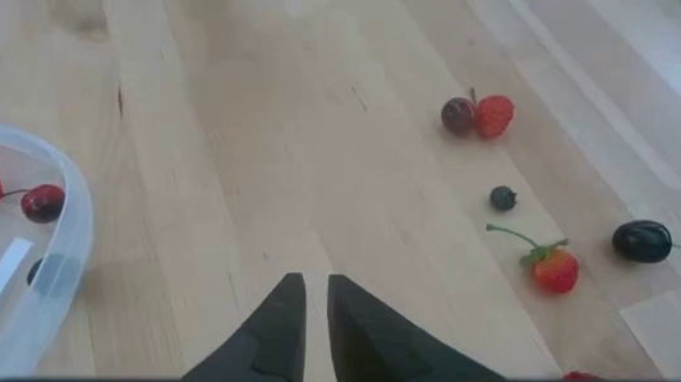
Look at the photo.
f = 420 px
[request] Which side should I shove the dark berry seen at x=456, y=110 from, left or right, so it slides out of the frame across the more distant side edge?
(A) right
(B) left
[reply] A
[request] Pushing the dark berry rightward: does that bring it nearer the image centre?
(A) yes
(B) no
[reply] B
